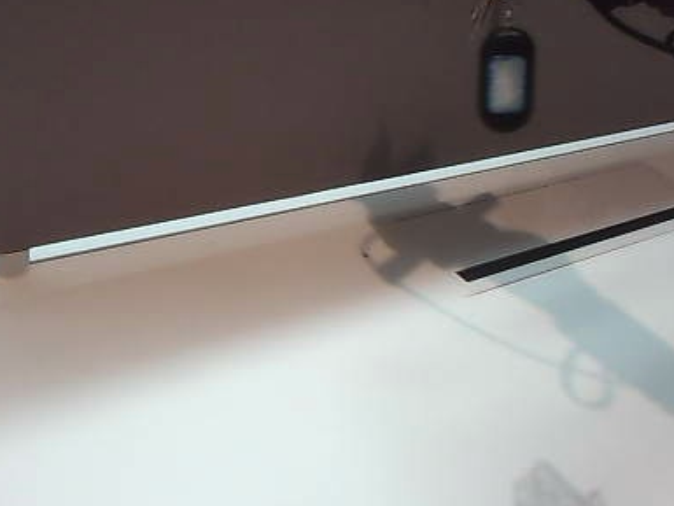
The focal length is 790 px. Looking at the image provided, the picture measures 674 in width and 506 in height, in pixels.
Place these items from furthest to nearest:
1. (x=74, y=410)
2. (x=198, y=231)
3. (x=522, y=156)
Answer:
1. (x=522, y=156)
2. (x=198, y=231)
3. (x=74, y=410)

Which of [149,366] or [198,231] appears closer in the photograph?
[149,366]

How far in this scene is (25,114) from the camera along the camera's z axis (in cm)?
46.7

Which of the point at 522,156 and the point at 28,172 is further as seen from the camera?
the point at 522,156

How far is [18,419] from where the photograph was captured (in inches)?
17.29

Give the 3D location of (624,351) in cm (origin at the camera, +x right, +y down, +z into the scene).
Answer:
(21.6, 7.4, 61.4)

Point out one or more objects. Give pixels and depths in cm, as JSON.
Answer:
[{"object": "table", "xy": [252, 405], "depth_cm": 48.6}, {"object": "panel", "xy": [130, 21], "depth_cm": 47.2}]

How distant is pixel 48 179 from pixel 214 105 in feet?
0.402

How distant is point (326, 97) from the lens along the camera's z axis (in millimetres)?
605

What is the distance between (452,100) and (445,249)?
13.1 centimetres

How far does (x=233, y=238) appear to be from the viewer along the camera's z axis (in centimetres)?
62.6

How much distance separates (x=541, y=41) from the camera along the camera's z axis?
0.722 m

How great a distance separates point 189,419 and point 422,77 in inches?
13.60

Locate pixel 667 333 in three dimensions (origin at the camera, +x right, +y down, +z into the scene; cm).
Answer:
(26.2, 6.4, 64.7)

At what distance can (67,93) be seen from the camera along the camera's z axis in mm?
475

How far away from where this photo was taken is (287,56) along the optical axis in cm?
56.0

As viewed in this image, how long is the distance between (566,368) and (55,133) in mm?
386

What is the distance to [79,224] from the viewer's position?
53.8 cm
